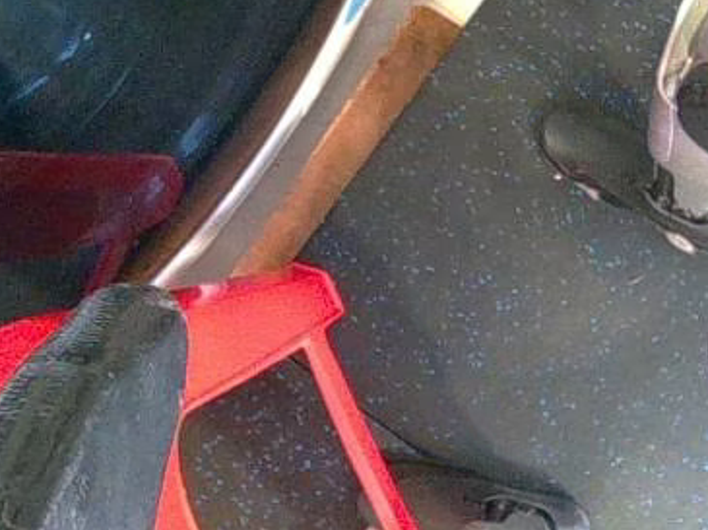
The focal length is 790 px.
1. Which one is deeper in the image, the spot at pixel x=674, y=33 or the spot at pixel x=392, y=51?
the spot at pixel x=392, y=51
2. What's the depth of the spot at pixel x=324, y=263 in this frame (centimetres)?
69.0 cm
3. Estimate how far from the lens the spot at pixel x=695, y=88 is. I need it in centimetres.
33.2 cm
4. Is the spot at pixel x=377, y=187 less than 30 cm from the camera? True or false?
false
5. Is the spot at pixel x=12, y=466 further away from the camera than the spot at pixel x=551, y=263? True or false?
false
